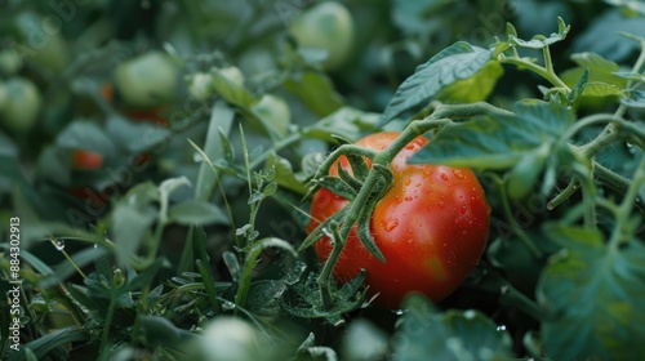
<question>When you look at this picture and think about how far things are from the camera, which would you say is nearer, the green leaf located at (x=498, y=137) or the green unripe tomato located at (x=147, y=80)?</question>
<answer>green leaf</answer>
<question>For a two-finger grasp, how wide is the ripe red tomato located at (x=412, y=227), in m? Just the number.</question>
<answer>0.076</answer>
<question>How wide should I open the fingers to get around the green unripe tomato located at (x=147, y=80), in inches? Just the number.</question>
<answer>1.7</answer>
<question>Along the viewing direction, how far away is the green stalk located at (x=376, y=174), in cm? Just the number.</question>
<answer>53.2</answer>
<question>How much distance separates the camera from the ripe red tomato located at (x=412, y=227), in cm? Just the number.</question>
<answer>55.3</answer>
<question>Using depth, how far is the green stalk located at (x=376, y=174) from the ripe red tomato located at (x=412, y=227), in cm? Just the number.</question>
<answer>3.5</answer>
